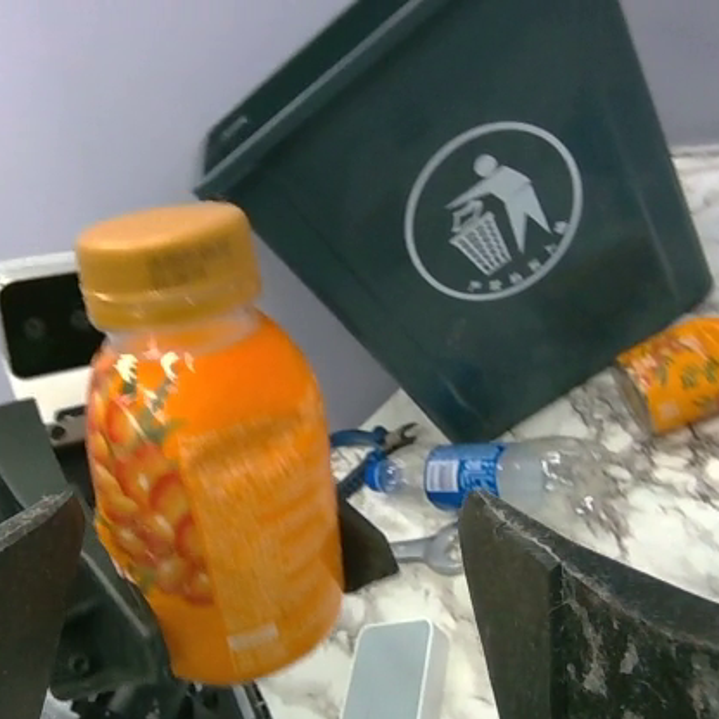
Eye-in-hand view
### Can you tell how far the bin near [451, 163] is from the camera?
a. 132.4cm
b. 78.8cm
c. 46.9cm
c. 46.9cm

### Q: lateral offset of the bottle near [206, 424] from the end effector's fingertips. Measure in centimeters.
left by 1.3cm

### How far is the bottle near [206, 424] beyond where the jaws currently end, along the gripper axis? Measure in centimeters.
1.2cm

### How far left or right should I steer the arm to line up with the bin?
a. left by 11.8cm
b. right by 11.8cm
b. right by 11.8cm

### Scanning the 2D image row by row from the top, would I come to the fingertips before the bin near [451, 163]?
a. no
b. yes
a. no

